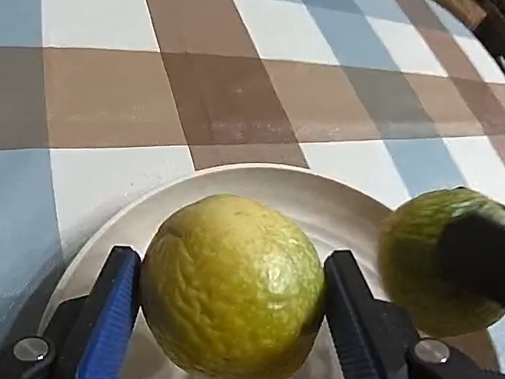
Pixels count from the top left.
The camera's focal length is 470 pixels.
The physical width of the yellow-green fruit @ (232, 277) comes out to 46 millimeters.
Looking through the camera, the yellow-green fruit @ (232, 277) is about 101 millimeters away.
